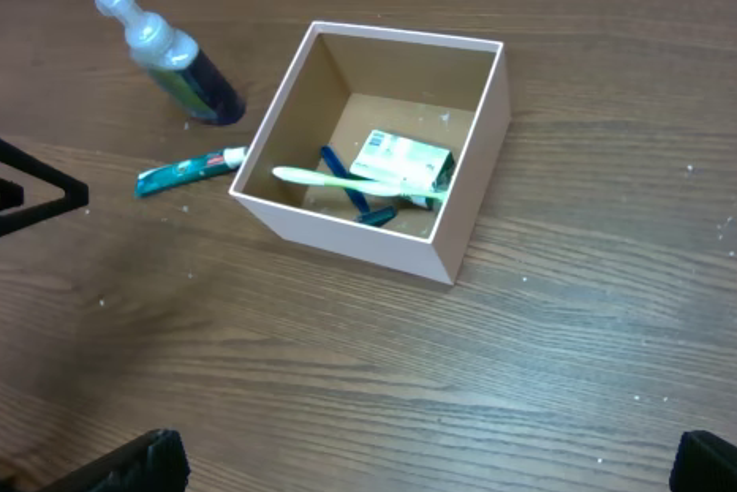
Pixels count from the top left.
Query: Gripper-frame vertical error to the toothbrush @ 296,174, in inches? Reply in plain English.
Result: For the arm to point straight at the toothbrush @ 296,174, its up/down shift in the end effector's frame is 1.7 in down.
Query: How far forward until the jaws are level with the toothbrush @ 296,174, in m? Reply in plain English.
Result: The toothbrush @ 296,174 lies ahead of the gripper tips, along the gripper axis, by 0.395 m.
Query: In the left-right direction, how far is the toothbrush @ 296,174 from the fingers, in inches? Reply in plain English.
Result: Compared with the fingertips, the toothbrush @ 296,174 sits off to the side by 4.6 in left.
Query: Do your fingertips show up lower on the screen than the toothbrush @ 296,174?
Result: Yes.
